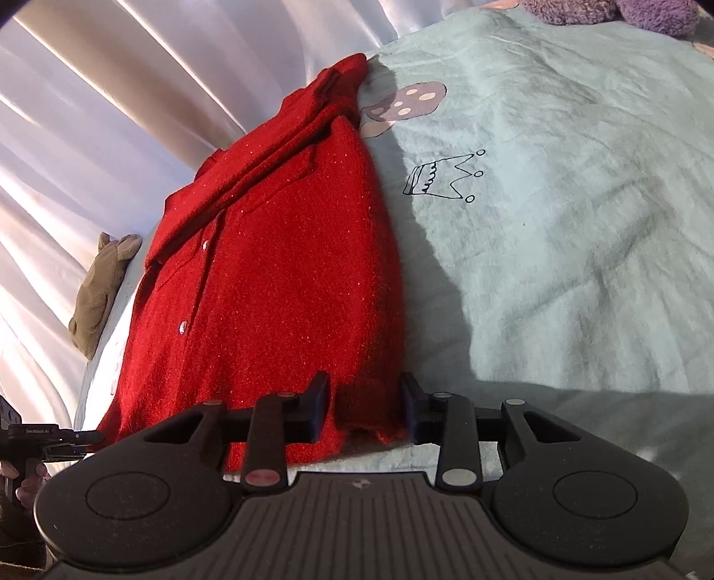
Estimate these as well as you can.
distance from the spot at pixel [423, 395] to the crown drawing at [443, 178]: 16.3cm
deeper of the crown drawing at [443, 178] and the white curtain at [111, 111]: the white curtain
est. distance the spot at pixel [591, 284] to the brown plush toy at [100, 290]: 91.9cm
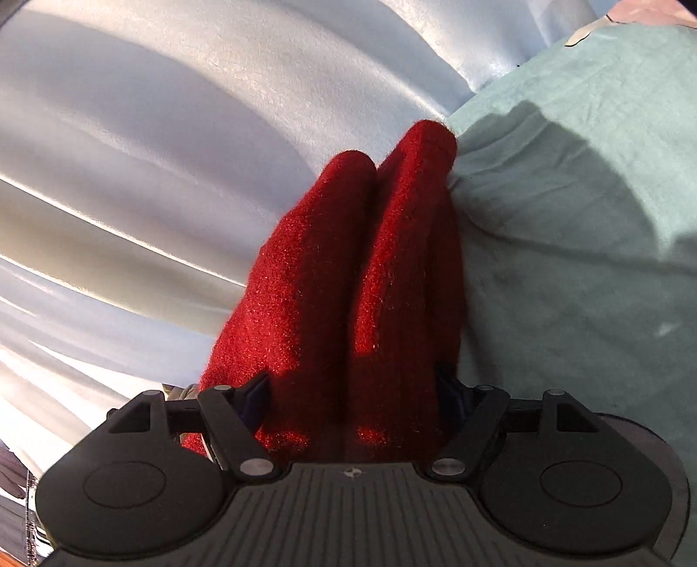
distance from the sheet at [566, 240] to the spot at pixel [391, 116]: 19.9cm
deeper of the spot at pixel [153, 104] and the sheet at [566, 240]: the spot at pixel [153, 104]
est. distance the spot at pixel [180, 200] to the spot at pixel [329, 533]: 33.8cm
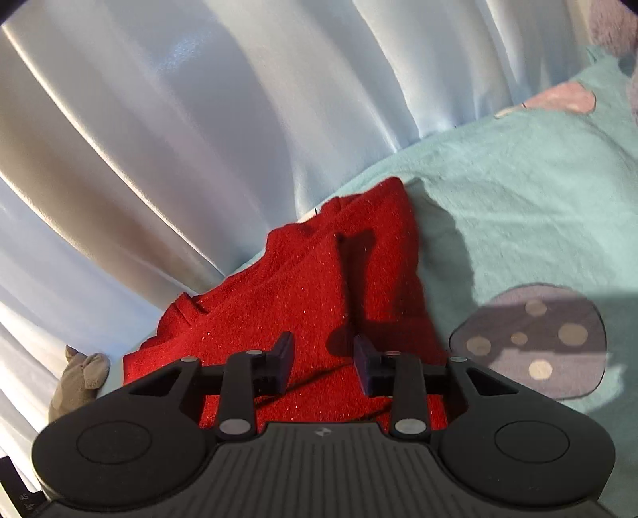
distance from the spot at pixel [366, 375] to the sheet at [518, 179]: 21.2cm
deeper of the spot at pixel [373, 119] and the sheet at [518, 179]: the spot at pixel [373, 119]
est. distance the spot at pixel [425, 109] to the spot at pixel [99, 207]: 45.8cm
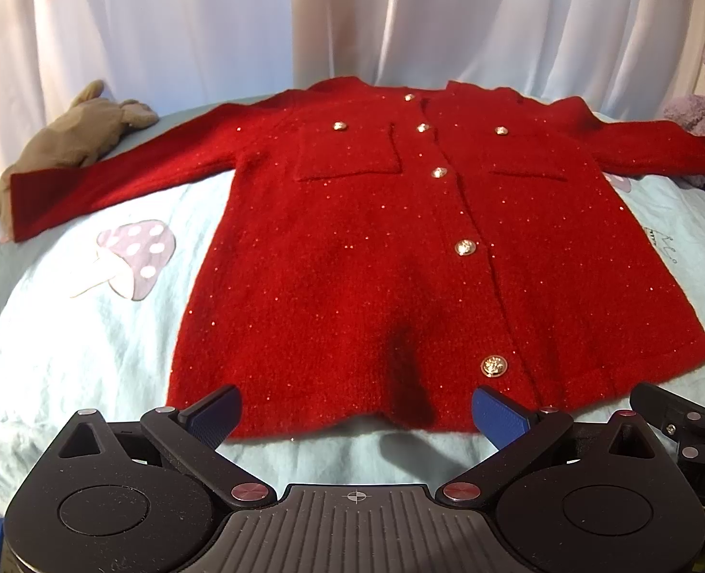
distance from the red buttoned cardigan at [382, 281] to the pale blue sheet at [81, 348]: 25.8cm
deeper of the spot at pixel [182, 277] and the red buttoned cardigan at [382, 281]: the spot at pixel [182, 277]
est. distance the spot at pixel [66, 226] to the spot at pixel [407, 79]: 60.1cm
